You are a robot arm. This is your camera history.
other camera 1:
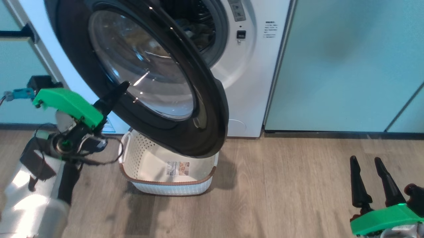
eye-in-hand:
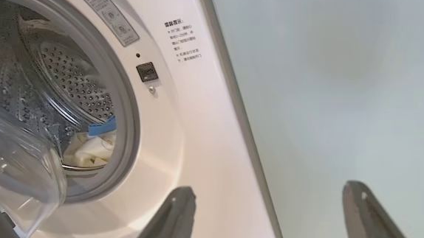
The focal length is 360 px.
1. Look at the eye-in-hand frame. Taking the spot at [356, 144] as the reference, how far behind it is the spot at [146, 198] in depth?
The spot at [146, 198] is farther from the camera than the spot at [356, 144] by 12.8 cm.
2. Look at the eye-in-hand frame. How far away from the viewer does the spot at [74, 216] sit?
The spot at [74, 216] sits 61.6 cm from the camera.
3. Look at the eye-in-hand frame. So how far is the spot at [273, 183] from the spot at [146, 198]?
The straight-line distance between the spot at [273, 183] and the spot at [146, 198] is 20.3 cm.
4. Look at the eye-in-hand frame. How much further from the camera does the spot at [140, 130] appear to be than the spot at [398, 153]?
Relative to the spot at [398, 153], the spot at [140, 130] is further back by 8.5 cm.
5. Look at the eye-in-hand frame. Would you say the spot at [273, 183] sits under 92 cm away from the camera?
Yes
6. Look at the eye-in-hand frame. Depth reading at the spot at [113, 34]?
Measured from the camera, the spot at [113, 34] is 45.8 cm away.
